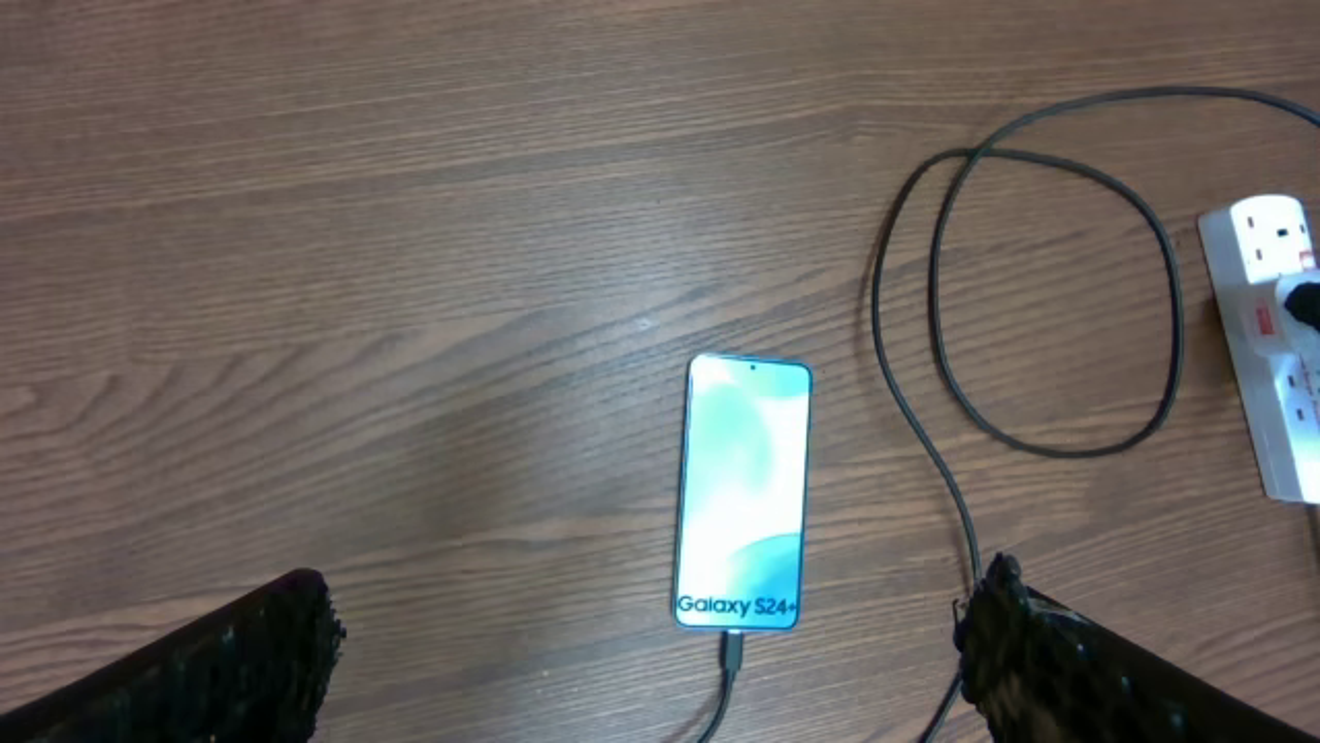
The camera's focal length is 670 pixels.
The phone at (x=739, y=547) is the destination. Which way should the white adapter at (x=1252, y=234) be pushed: left or right?
left

Quick check: is the phone at (x=739, y=547) less than 100 mm wide?
yes

To land on the phone at (x=739, y=547), should the white adapter at (x=1252, y=234) move up or down on screen?
down

